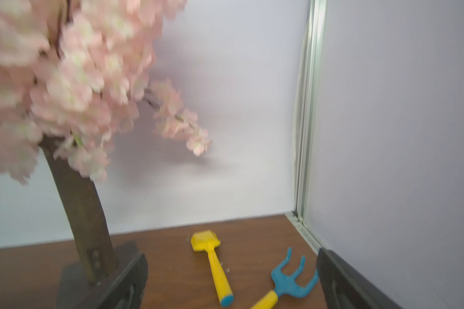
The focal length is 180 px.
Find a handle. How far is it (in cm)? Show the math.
Location: (223, 290)
Edges: (210, 250), (228, 305)
Size in pixels = √((228 - 210)² + (305 - 250)²) = 58 px
Physical size ≈ 11.1 cm
Distance = focal length × physical size / size in pixels = 180 × 11.1 / 58 = 34.4 cm
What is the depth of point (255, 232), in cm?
51.2
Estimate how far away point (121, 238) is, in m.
0.515
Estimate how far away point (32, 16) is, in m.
0.178
